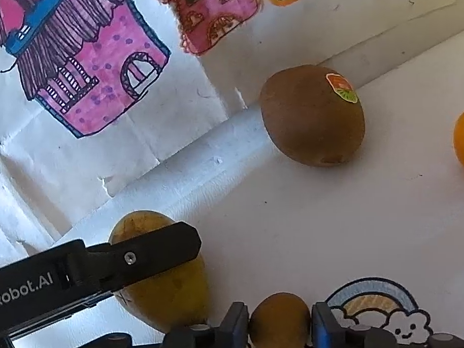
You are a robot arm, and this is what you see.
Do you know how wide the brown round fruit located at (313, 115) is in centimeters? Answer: 5.4 cm
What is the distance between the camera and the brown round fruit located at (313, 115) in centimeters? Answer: 19.2 cm
